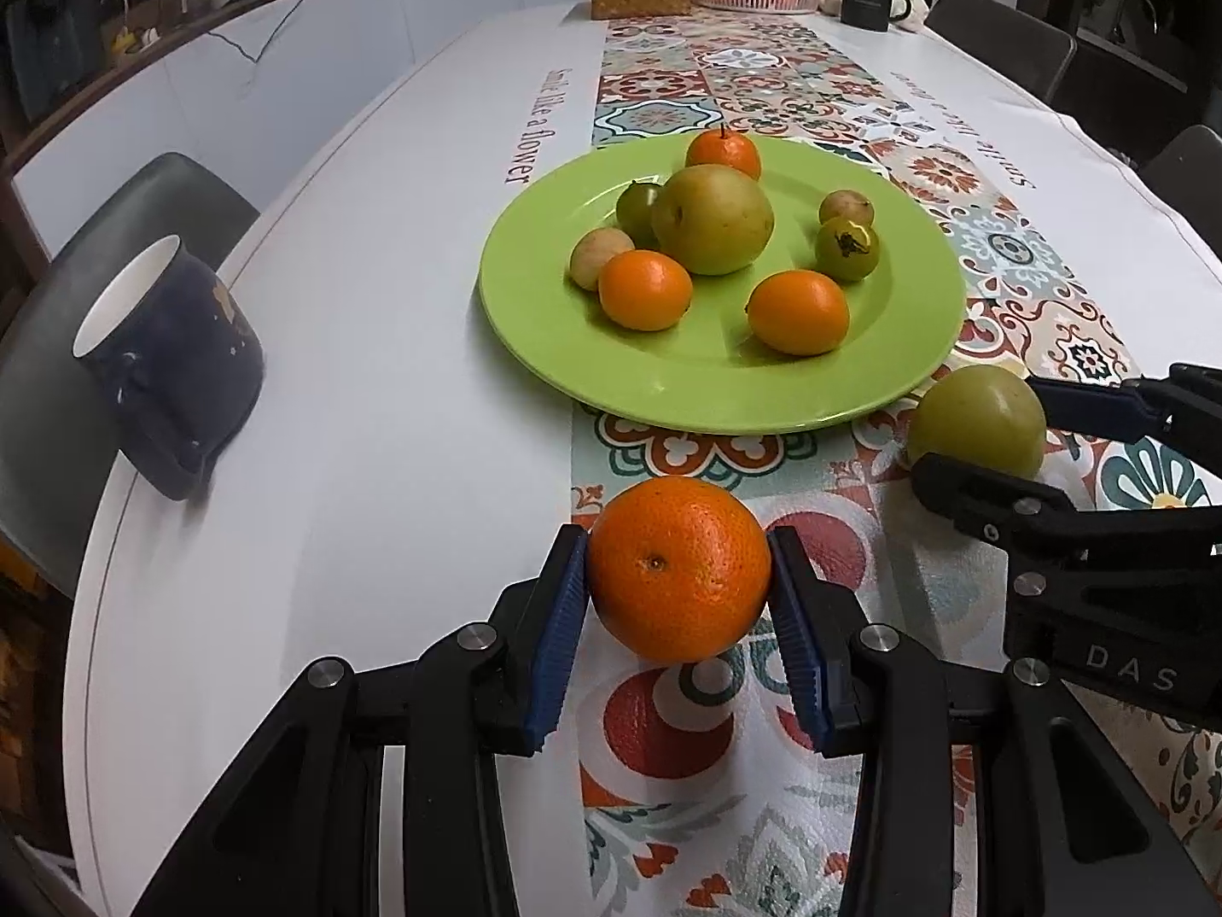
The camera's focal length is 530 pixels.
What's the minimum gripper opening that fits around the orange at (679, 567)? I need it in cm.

around 4 centimetres

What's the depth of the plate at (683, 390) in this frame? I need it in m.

around 0.18 metres

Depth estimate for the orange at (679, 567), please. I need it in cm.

around 10 centimetres

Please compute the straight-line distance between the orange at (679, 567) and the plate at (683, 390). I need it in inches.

around 3 inches

